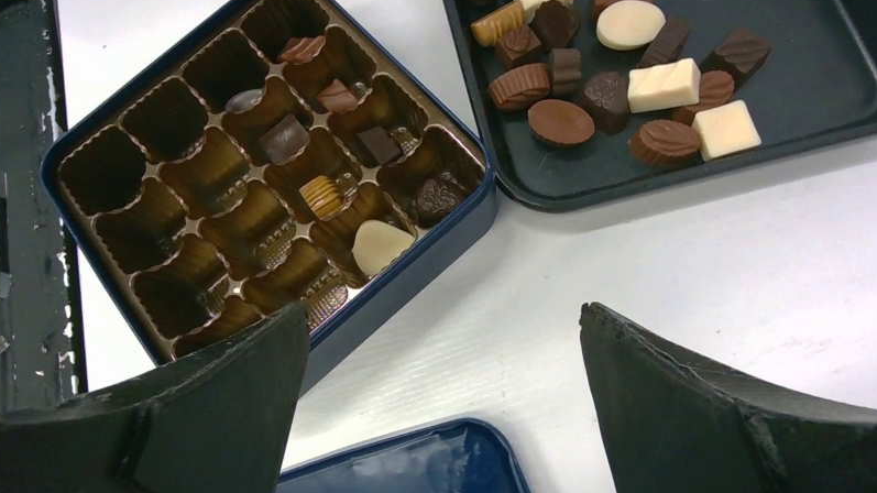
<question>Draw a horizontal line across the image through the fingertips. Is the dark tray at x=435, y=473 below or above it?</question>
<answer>Below.</answer>
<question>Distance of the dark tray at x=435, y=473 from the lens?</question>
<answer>Around 9.7in.</answer>
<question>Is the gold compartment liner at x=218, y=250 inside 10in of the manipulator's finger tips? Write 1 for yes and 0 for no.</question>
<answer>1</answer>
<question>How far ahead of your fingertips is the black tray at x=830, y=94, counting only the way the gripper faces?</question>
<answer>Around 6.3in.</answer>
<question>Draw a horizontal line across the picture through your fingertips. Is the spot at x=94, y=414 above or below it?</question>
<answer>Below.</answer>
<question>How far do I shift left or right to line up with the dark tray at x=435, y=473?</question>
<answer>0.2in to the left.</answer>
